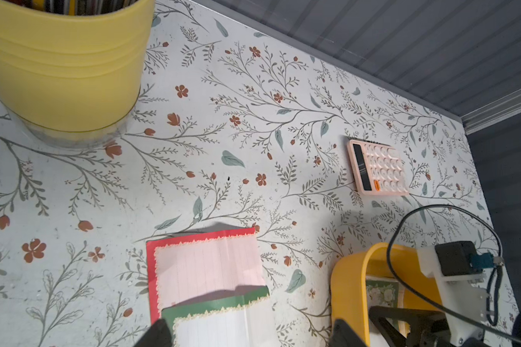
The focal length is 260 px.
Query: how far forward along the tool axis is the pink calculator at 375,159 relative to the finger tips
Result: 33.6 centimeters forward.
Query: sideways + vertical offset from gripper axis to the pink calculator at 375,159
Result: Go 21.0 centimeters right and 6.8 centimeters down.
